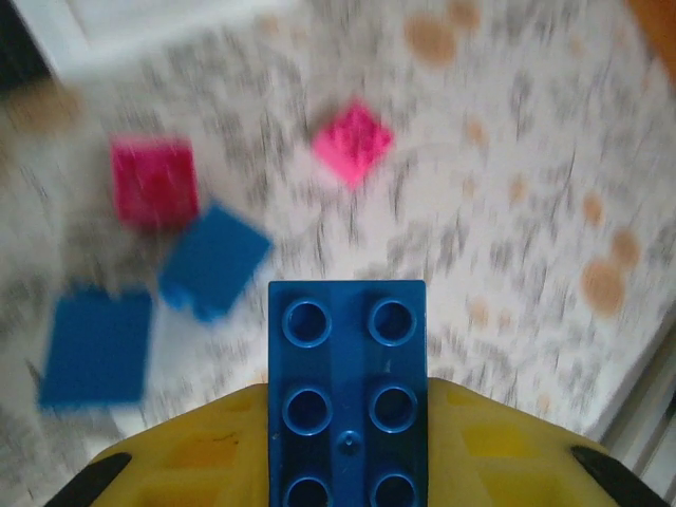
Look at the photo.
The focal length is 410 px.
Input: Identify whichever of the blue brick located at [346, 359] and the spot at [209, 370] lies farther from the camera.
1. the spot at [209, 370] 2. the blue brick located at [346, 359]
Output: 1
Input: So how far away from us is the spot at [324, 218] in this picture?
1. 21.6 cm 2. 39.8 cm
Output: 1
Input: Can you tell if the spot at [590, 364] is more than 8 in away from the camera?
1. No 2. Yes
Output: 2
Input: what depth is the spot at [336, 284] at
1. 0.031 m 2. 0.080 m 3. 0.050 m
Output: 2
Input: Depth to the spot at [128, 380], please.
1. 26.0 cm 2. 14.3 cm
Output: 2
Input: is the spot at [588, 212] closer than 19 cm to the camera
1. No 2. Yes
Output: 1
